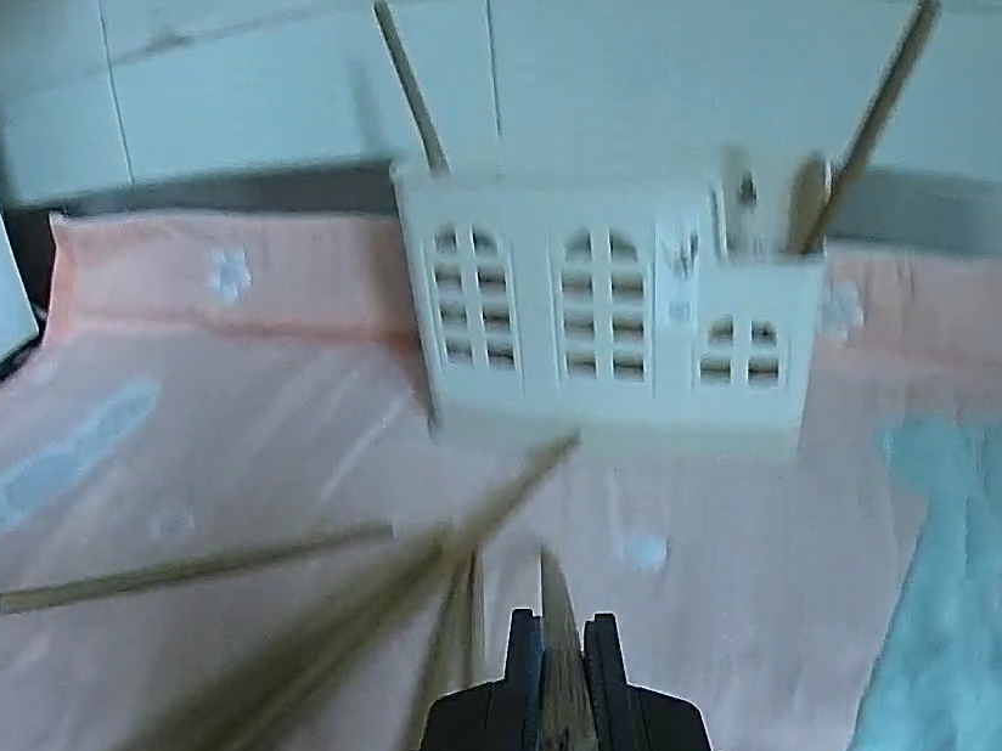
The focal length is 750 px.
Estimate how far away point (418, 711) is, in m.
0.25
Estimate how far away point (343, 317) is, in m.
0.49
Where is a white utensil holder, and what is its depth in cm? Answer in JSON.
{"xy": [598, 315], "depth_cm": 32.7}
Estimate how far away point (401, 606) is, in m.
0.29
